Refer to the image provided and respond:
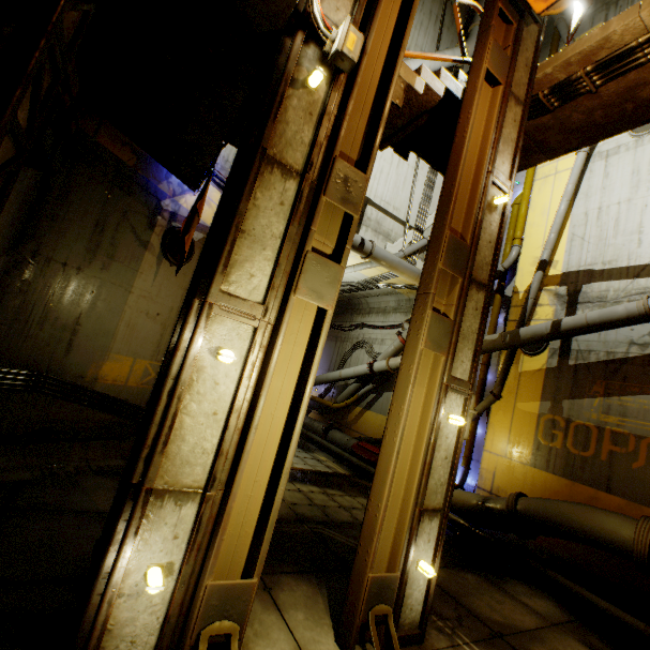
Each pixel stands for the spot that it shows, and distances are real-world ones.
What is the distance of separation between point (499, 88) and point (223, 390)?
5548 millimetres

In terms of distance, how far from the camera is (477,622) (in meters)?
4.88

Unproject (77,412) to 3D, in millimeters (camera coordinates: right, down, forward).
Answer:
(-4404, 1556, 6034)

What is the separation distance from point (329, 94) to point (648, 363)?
9012mm

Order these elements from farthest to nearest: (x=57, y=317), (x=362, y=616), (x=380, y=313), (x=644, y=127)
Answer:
(x=380, y=313) → (x=644, y=127) → (x=57, y=317) → (x=362, y=616)

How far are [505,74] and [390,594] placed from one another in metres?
6.89

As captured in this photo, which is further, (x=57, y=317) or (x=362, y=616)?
(x=57, y=317)

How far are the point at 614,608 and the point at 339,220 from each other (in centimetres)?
791

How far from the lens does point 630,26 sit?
456 centimetres

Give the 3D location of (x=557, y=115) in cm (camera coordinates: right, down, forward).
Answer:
(408, -370, 606)

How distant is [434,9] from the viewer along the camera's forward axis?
494 inches

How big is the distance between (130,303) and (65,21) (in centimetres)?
476

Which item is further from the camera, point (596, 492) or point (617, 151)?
point (617, 151)

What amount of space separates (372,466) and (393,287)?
270 inches

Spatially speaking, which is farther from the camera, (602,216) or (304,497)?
(602,216)

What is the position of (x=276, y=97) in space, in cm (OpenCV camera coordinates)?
(-45, -210, 314)

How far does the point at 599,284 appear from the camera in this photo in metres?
9.12

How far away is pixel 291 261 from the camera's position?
3.30 metres

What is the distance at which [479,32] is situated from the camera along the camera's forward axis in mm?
4964

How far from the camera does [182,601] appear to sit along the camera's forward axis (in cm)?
274

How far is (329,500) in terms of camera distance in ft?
26.6

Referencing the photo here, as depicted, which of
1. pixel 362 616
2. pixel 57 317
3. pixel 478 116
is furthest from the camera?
pixel 57 317

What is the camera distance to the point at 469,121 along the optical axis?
4550mm
